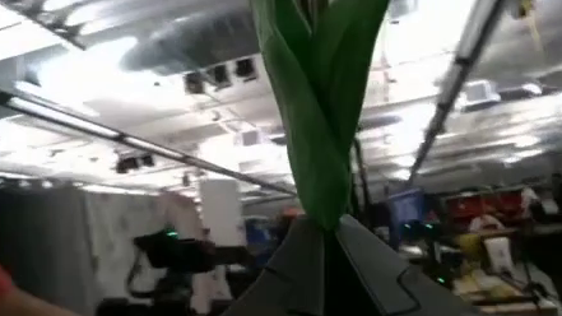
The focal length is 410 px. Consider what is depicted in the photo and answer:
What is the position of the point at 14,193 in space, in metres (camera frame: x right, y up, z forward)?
(-1.424, -0.188, 2.161)

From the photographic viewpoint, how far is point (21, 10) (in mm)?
2371

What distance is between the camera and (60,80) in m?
3.075

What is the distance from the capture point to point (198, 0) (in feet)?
8.331

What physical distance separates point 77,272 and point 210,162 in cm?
239.4

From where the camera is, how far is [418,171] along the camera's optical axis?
463.3cm

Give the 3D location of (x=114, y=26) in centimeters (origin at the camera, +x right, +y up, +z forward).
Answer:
(-107.2, 84.6, 263.0)

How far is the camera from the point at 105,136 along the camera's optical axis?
143.96 inches

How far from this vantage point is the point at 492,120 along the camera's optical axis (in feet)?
14.877

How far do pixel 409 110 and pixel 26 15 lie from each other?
11.525 ft

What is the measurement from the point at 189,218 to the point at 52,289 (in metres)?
1.459

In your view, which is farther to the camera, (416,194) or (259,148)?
(259,148)

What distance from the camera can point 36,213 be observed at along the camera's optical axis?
224.0 cm

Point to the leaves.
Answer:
(314,79)

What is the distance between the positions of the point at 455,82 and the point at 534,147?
6.160 feet

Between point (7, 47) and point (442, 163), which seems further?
point (442, 163)

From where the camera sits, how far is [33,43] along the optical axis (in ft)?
8.456

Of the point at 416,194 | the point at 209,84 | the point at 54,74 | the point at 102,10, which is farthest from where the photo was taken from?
the point at 209,84
